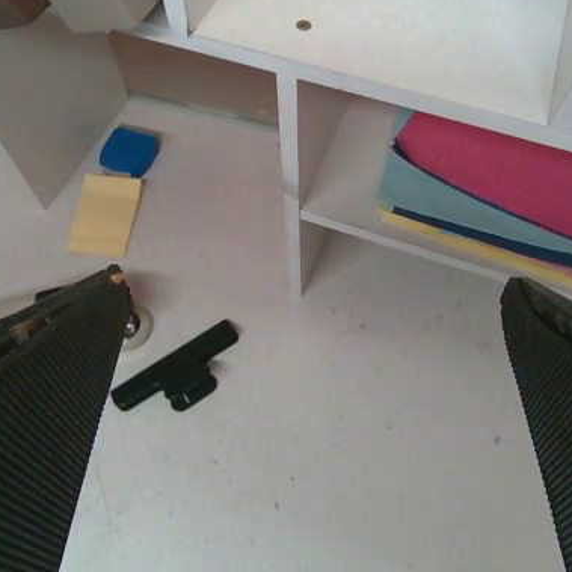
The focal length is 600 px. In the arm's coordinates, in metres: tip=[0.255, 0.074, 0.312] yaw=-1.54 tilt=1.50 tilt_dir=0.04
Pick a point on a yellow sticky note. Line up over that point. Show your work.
Yellow sticky note: pixel (103, 221)
Going straight down, the gripper lands at: (315, 508)
Offset right in the image ≈ -0.189 m
Offset up in the image ≈ 0.223 m
Image right, in the arm's axes = (cos(yaw), sin(yaw)) = (cos(-1.54), sin(-1.54)) = (0.031, -1.000)
Image up, in the arm's axes = (-sin(yaw), cos(yaw)) = (1.000, 0.031)
Move = offset right · image right + offset up · image up = -0.189 · (0.031, -1.000) + 0.223 · (1.000, 0.031) = (0.217, 0.196) m
Goal = tip + move = (0.255, 0.074) + (0.217, 0.196) = (0.472, 0.270) m
Length of the move = √(0.217² + 0.196²) = 0.292 m
Lined up to begin with (within 0.02 m)? 0.292 ≥ 0.02, so no
